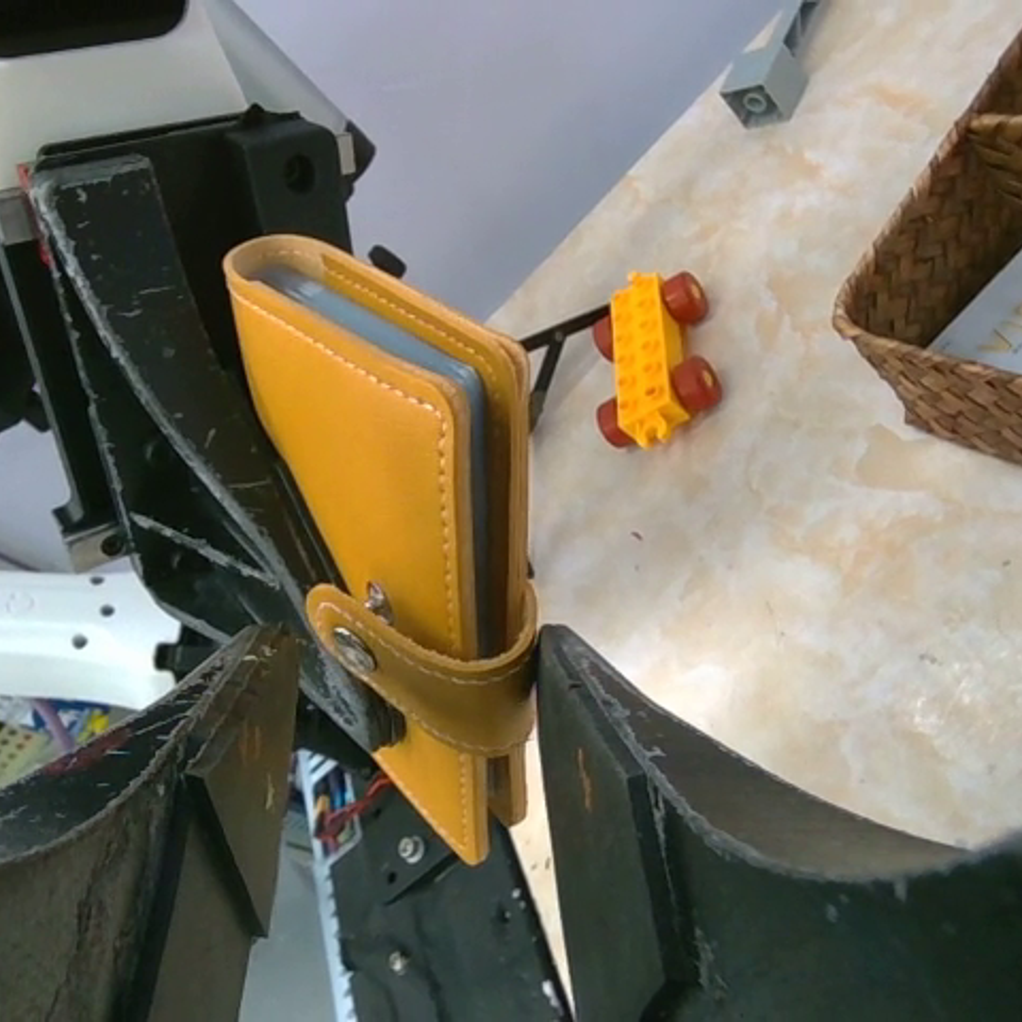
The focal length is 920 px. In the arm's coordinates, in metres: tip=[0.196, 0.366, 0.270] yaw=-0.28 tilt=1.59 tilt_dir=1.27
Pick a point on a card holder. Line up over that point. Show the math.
Card holder: at (373, 420)
Spot straight below the gripper: (408, 644)
Offset right in the image ≈ 0.019 m, ignoring height (the point only appears left of the landing spot because of the viewpoint)
Offset up in the image ≈ 0.019 m
Image right, in the arm's axes = (cos(yaw), sin(yaw)) = (cos(-0.28), sin(-0.28)) = (0.961, -0.276)
Image up, in the arm's axes = (-sin(yaw), cos(yaw)) = (0.276, 0.961)
Move = offset right × image right + offset up × image up = 0.019 × (0.961, -0.276) + 0.019 × (0.276, 0.961) = (0.024, 0.013) m
New position = tip + move = (0.196, 0.366) + (0.024, 0.013) = (0.220, 0.379) m
Distance to move = √(0.024² + 0.013²) = 0.027 m
Already lined up (within 0.02 m)? 0.027 ≥ 0.02, so no
